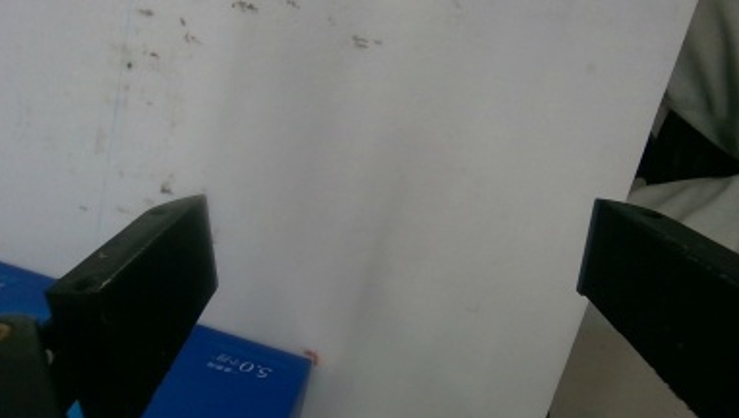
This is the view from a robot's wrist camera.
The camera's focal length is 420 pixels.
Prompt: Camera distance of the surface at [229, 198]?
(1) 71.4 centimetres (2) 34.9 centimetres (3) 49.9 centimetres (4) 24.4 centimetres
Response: 4

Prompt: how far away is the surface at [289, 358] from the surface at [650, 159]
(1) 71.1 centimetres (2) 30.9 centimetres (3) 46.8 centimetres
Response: 3

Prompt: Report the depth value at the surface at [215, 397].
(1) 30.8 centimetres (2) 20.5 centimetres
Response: 2

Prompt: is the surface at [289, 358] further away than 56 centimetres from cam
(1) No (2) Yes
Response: 1

